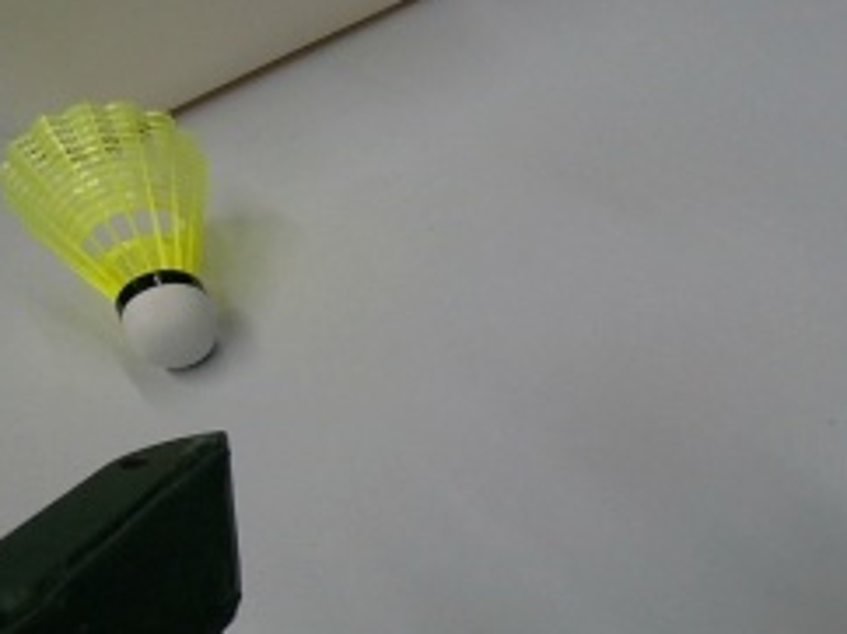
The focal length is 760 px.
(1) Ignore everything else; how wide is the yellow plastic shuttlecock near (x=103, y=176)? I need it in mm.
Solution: Approximately 72 mm.
